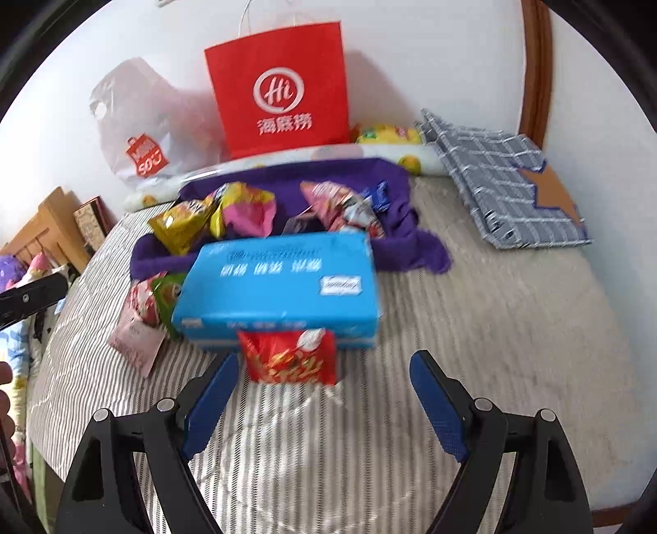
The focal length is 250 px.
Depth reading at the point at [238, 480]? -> It's roughly 13.6 cm from the lens.
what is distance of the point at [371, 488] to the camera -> That's 12.9 cm.
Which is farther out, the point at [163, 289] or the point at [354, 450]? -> The point at [163, 289] is the farther one.
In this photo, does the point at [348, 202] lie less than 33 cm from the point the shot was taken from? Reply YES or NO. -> YES
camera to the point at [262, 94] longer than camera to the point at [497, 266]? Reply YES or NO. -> YES
